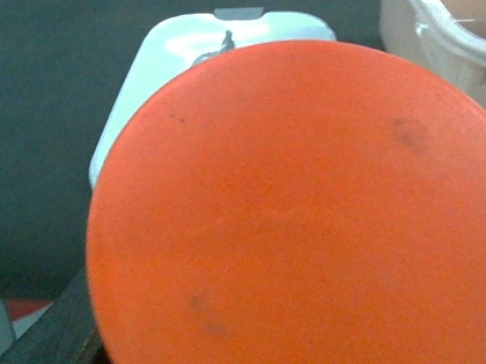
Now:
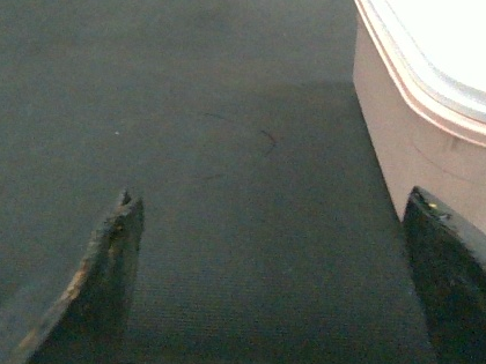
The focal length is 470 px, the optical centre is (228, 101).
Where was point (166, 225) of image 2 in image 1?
hidden
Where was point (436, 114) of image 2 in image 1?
[468, 45]
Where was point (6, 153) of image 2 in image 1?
[38, 115]
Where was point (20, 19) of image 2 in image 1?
out of view
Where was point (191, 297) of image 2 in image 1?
hidden
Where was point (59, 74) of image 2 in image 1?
[86, 40]
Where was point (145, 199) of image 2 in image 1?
hidden
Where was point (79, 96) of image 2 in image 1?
[106, 60]
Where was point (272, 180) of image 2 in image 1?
hidden
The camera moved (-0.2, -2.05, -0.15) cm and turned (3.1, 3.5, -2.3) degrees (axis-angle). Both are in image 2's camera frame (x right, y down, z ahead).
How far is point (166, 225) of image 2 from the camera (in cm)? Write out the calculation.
In image 1: hidden, so can't triangulate
Depth ≈ 39.8 cm
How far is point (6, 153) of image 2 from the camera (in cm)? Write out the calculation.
In image 1: (38, 115)
Lens distortion: small
With the camera's turn undone = (38, 115) rotated by (-3.1, -3.5, 2.3) degrees = (2, 133)
Disparity in y = 133 - 153 = -20 px
Pixels from centre = 133 - 101 = 32 px
Depth = (focal length × move down - pixels from centre × move ahead) / disparity = (470 × (-2.05) - 32 × (-0.15)) / (-20) = (-963.5 - (-4.8)) / (-20) = -958.7 / (-20) = 47.9 cm
